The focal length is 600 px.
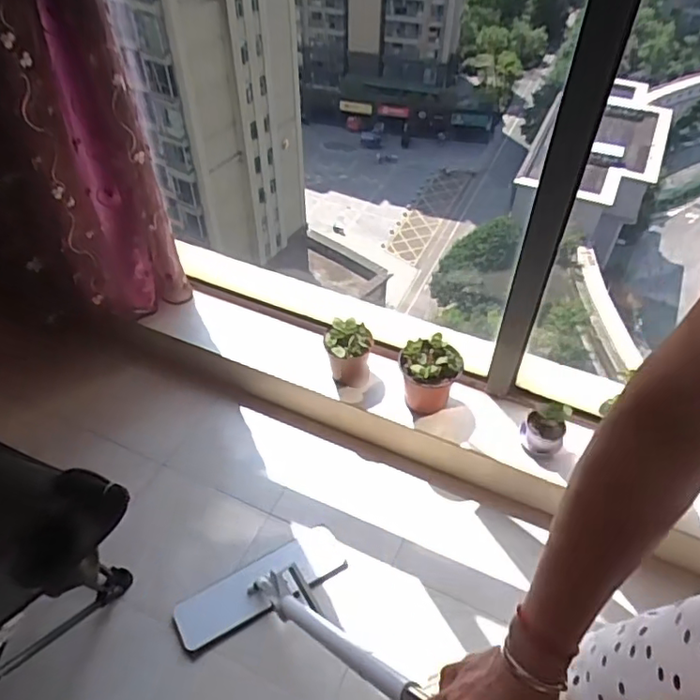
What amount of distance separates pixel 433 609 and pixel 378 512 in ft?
0.78

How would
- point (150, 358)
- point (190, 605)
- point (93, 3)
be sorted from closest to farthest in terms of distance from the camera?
1. point (93, 3)
2. point (190, 605)
3. point (150, 358)

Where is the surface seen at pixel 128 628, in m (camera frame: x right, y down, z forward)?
(-0.433, 0.543, 1.167)

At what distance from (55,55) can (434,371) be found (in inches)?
38.89

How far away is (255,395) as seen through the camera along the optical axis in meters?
1.54

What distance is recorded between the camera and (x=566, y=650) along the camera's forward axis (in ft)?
1.41

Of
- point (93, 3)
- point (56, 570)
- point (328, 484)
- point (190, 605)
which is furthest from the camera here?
point (328, 484)

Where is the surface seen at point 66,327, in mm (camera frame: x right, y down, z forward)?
(-717, -58, 1510)

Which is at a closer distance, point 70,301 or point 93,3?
point 93,3

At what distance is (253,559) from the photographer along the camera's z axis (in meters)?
1.28

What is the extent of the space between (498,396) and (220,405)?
69.5 centimetres

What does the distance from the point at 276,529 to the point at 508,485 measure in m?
0.53

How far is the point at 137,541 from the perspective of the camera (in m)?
1.29

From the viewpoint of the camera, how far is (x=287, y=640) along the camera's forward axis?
45.41 inches

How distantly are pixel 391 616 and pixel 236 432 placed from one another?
0.56 m

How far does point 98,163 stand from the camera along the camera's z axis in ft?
4.33

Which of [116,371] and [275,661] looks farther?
[116,371]

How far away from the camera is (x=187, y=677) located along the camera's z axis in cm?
111.5

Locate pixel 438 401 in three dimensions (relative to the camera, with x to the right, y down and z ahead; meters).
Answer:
(0.200, 0.115, 1.345)

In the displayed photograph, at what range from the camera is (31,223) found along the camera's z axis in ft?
4.30

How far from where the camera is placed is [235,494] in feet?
4.51

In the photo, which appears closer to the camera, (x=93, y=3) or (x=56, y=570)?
(x=56, y=570)

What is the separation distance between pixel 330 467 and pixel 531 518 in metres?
0.47
